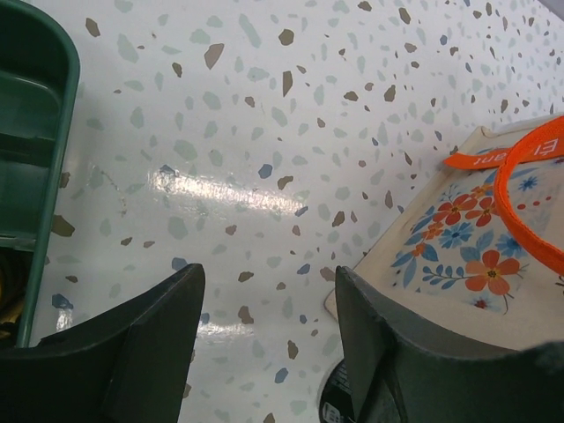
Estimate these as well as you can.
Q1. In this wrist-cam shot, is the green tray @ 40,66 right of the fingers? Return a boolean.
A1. False

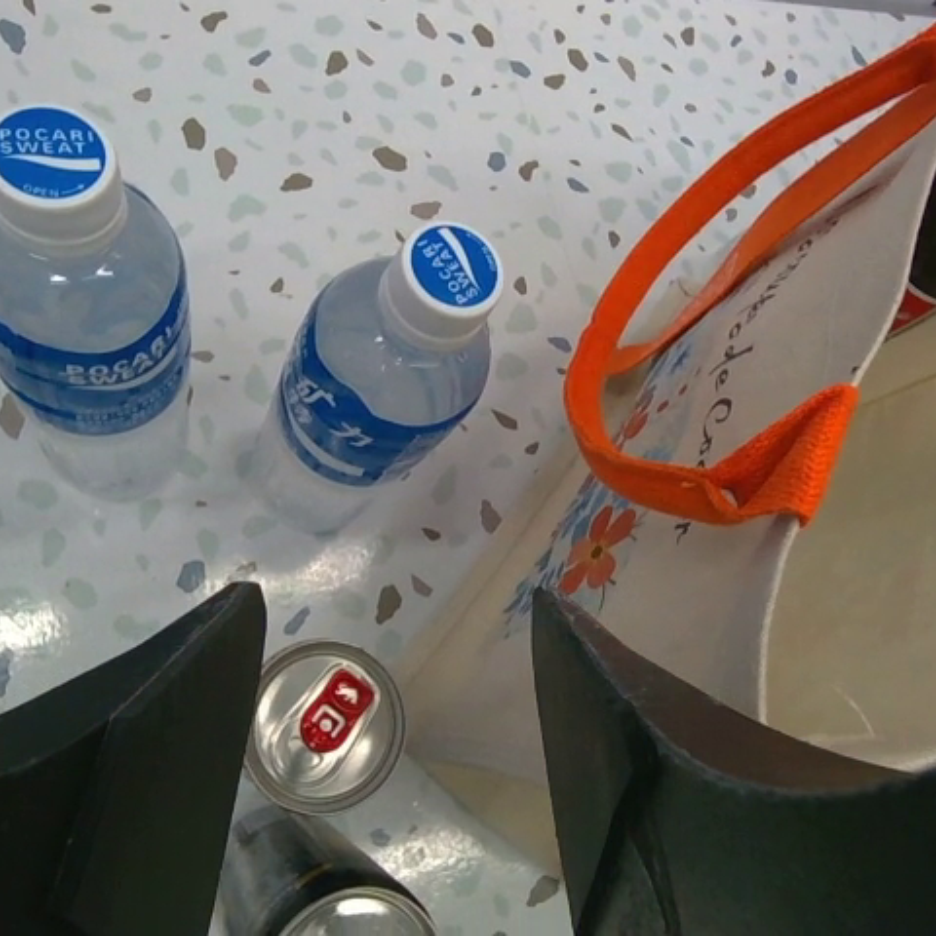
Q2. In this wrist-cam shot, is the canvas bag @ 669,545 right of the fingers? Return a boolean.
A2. True

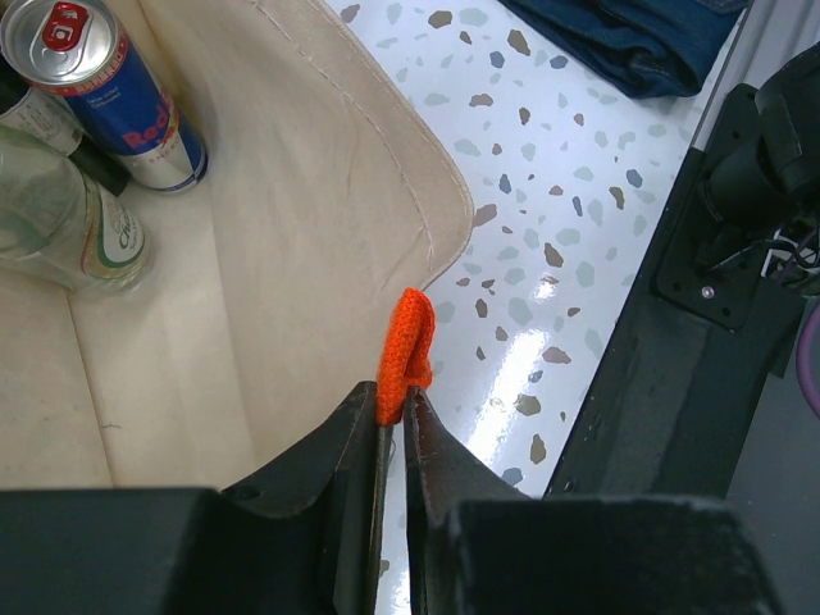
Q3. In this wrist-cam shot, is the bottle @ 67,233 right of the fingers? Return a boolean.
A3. False

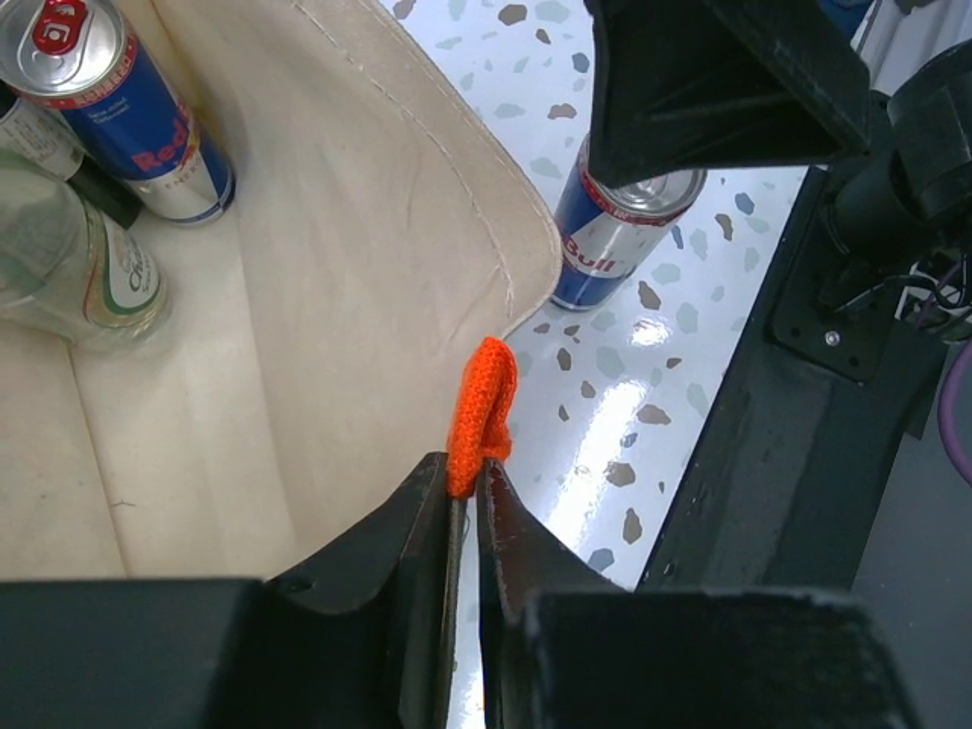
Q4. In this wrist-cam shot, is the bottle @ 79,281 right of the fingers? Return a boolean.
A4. False

